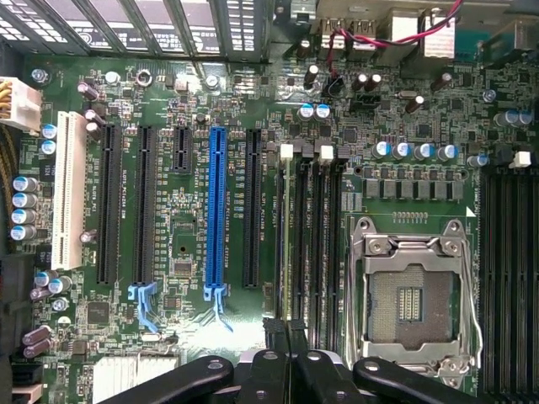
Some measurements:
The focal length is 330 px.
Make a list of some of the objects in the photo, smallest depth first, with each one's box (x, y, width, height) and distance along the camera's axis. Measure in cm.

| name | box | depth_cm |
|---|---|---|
| cylindrical capacitor | [24, 339, 27, 20] | 17.7 |
| white expansion slot | [51, 112, 36, 158] | 17.8 |
| cylindrical capacitor | [11, 209, 26, 16] | 18.1 |
| cylindrical capacitor | [12, 193, 26, 15] | 18.1 |
| cylindrical capacitor | [13, 176, 25, 17] | 18.1 |
| cylindrical capacitor | [35, 270, 23, 18] | 18.1 |
| cylindrical capacitor | [48, 275, 24, 19] | 18.2 |
| cylindrical capacitor | [22, 325, 29, 21] | 18.4 |
| black expansion slot | [132, 126, 25, 158] | 18.5 |
| black RAM slot | [97, 125, 25, 159] | 18.6 |
| cylindrical capacitor | [77, 82, 22, 19] | 18.6 |
| cylindrical capacitor | [297, 104, 18, 17] | 19.0 |
| cylindrical capacitor | [430, 72, 22, 20] | 19.1 |
| black RAM slot | [243, 130, 19, 158] | 19.2 |
| cylindrical capacitor | [371, 141, 20, 18] | 19.3 |
| cylindrical capacitor | [392, 142, 18, 18] | 19.3 |
| cylindrical capacitor | [405, 95, 19, 19] | 19.3 |
| cylindrical capacitor | [414, 143, 20, 17] | 19.4 |
| cylindrical capacitor | [437, 145, 21, 17] | 19.4 |
| black RAM slot | [478, 168, 61, 234] | 20.0 |

